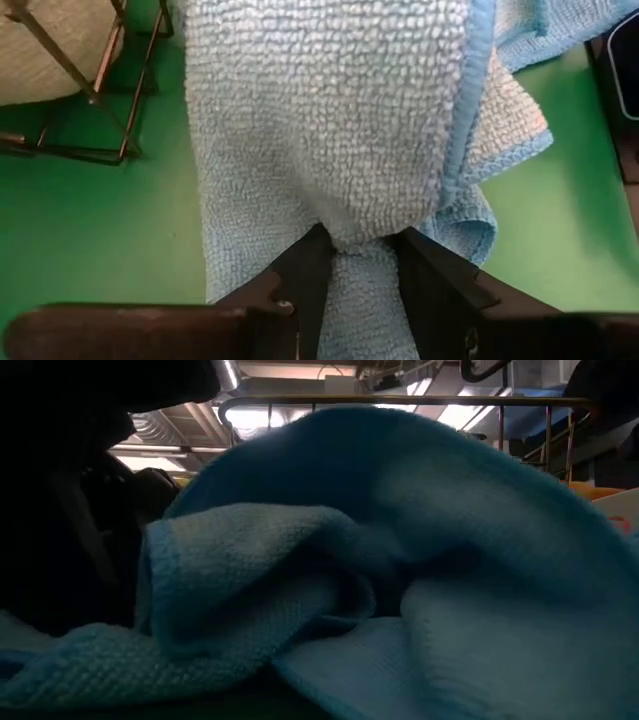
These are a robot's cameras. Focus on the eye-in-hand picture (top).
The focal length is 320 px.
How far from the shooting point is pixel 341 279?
0.319 ft

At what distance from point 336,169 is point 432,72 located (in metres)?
0.033

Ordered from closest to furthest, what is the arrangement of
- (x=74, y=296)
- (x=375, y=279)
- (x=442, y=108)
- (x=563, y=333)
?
1. (x=563, y=333)
2. (x=442, y=108)
3. (x=375, y=279)
4. (x=74, y=296)

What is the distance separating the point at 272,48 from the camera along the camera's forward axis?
0.080m

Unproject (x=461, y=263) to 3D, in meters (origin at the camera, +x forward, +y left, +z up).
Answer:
(0.075, -0.032, -0.019)

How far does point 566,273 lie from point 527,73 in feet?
0.343

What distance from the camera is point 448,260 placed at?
77 millimetres

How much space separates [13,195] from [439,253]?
0.574 feet

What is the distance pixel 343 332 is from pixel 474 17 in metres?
0.091

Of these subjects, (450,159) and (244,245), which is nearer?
(450,159)

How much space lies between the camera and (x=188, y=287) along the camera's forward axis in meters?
0.135

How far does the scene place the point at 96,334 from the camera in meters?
0.036

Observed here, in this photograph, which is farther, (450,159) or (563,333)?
(450,159)

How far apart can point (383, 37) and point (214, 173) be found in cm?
6.4

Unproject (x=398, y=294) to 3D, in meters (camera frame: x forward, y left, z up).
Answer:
(0.097, -0.023, -0.033)

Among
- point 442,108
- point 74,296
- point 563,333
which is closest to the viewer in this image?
point 563,333

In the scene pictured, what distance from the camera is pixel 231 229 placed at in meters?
0.109

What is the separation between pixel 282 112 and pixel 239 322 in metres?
0.060

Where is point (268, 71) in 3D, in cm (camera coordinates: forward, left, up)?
(8.2, 1.4, 2.8)

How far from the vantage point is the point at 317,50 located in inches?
3.04

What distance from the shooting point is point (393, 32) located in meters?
0.072

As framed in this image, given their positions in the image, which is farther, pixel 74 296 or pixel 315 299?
pixel 74 296

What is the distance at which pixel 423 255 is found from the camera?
0.080m
